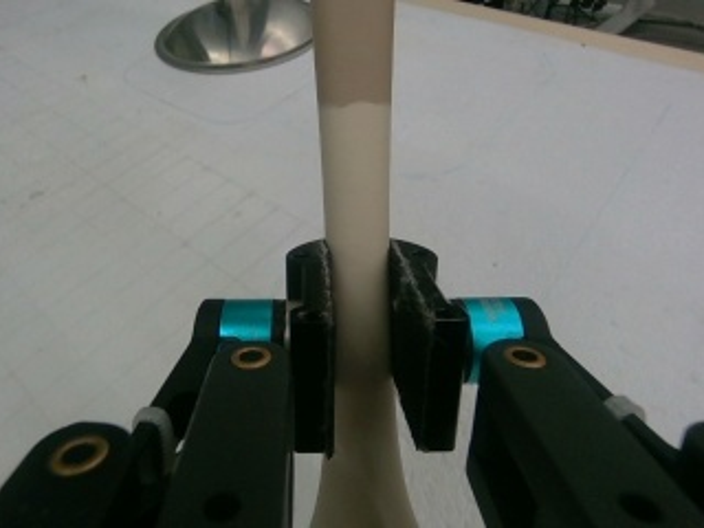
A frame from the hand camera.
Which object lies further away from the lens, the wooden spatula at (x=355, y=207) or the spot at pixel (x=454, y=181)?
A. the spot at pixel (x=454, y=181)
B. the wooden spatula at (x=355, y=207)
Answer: A
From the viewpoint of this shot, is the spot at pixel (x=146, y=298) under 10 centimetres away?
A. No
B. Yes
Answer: A
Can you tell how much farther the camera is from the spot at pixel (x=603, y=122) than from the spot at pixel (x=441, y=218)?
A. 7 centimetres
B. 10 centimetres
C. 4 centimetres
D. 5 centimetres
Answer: D
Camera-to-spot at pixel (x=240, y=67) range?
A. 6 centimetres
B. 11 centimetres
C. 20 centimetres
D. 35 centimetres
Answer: D
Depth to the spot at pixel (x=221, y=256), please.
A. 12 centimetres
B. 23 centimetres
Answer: B
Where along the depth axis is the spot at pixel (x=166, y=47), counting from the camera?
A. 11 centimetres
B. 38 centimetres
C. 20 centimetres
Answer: B
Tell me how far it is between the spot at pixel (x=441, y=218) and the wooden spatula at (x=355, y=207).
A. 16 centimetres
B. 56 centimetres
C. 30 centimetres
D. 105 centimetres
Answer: A
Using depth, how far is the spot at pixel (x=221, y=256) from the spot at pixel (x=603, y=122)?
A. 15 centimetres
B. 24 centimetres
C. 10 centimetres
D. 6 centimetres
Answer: B
